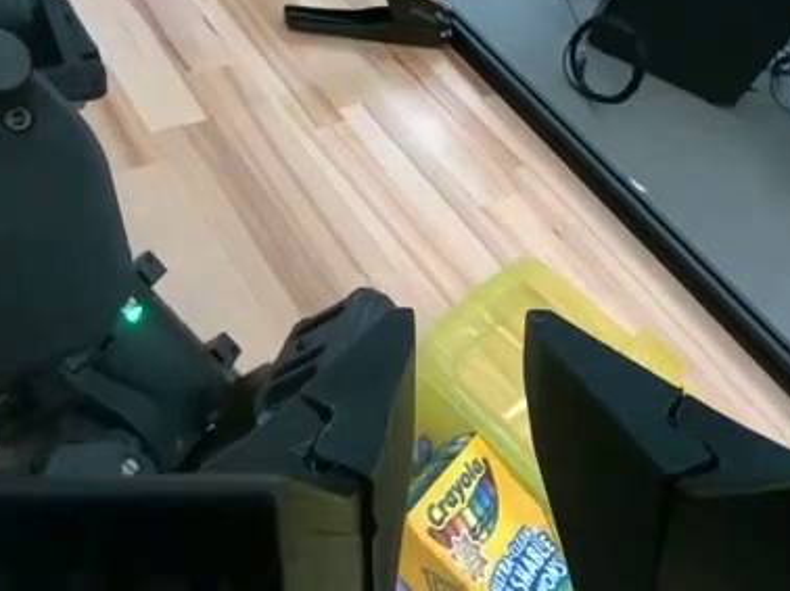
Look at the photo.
- Where is the yellow-green crayon box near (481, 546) relative to my fingertips, in my own frame in centimetres?
- 2.0 cm right, 18.6 cm down, 13.7 cm forward
- what's the forward distance to the yellow case near (471, 379) from the fingertips along the approach axis
Give it in centimetres.
- around 23.9 cm
- Please tell me how far I should go up or down in the gripper frame to center on the yellow case near (471, 379). Give it in centimetres.
- 16.6 cm down
